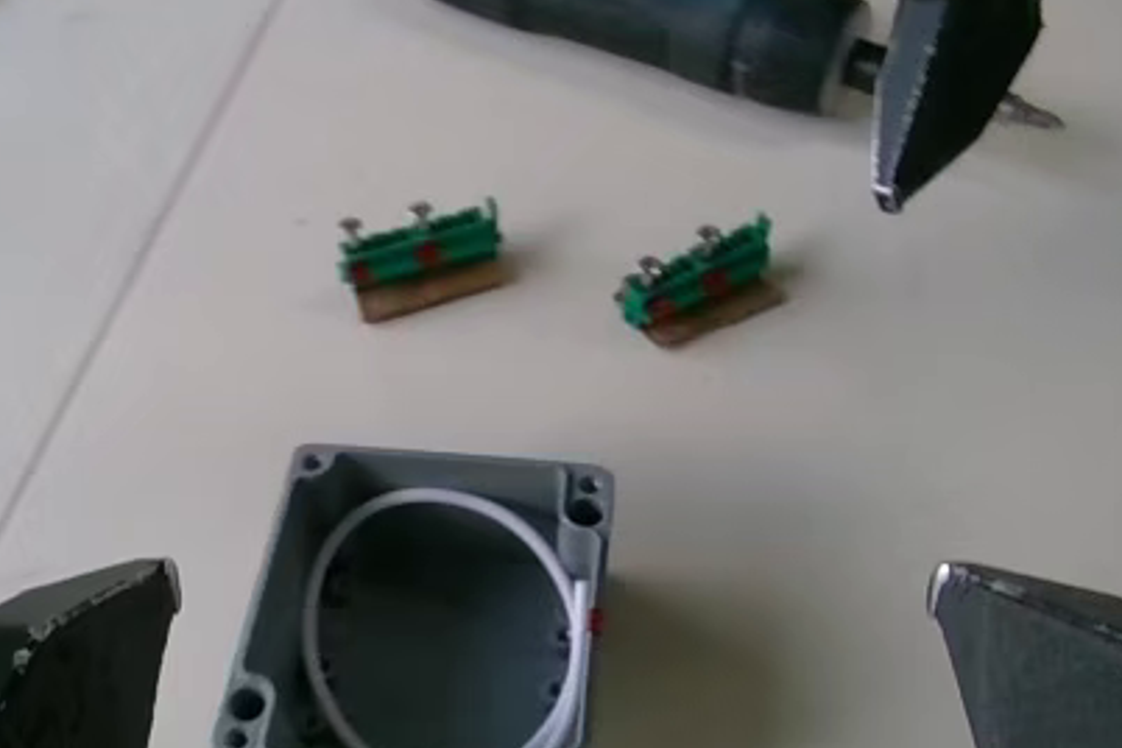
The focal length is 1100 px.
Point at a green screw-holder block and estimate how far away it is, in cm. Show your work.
Position in the image: (729, 260)
Edge pixels: (623, 309), (768, 244)
Span in pixels = √((768 - 623)² + (309 - 244)²) = 159 px
True span ≈ 4.5 cm
Depth = focal length × true span / span in pixels = 1100 × 4.5 / 159 = 31.1 cm
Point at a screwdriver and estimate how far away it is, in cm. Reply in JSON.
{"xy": [754, 32], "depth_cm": 33.1}
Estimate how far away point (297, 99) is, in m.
0.38
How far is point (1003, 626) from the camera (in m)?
0.09
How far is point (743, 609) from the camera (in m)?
0.25
